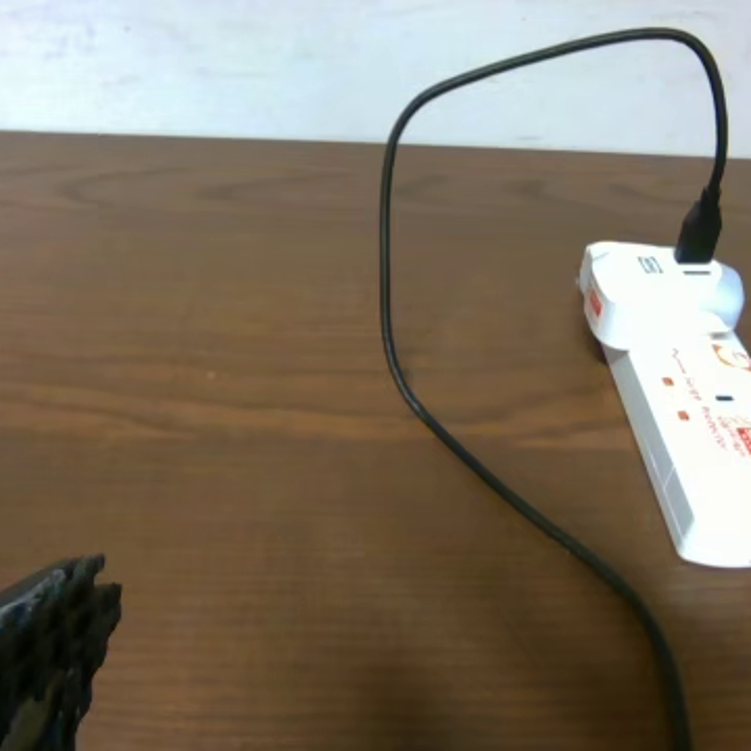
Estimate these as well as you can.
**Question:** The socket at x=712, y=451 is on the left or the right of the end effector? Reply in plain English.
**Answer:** To reach the socket at x=712, y=451, the hand has to go right.

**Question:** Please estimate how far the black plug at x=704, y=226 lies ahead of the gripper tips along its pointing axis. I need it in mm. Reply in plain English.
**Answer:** The remaining forward travel before the fingers are even with the black plug at x=704, y=226 is 234 millimeters.

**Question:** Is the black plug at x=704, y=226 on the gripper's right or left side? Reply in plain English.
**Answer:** Aligning the TCP with the black plug at x=704, y=226 requires a shift to the right.

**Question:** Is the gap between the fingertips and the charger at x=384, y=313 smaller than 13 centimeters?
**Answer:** No

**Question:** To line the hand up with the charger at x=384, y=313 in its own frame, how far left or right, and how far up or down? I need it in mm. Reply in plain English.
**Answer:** The sideways and vertical offset from the gripper's axis to the charger at x=384, y=313 is 23 millimeters to the left and 49 millimeters down.

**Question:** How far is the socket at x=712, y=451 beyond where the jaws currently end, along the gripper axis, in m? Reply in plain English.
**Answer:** The fingertips would draw even with the socket at x=712, y=451 after a forward move of 0.150 meters.

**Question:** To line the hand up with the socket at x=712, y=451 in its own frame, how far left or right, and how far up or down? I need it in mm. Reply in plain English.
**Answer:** To line the gripper up with the socket at x=712, y=451 in its own frame, it should move 108 millimeters to the right and 63 millimeters down.

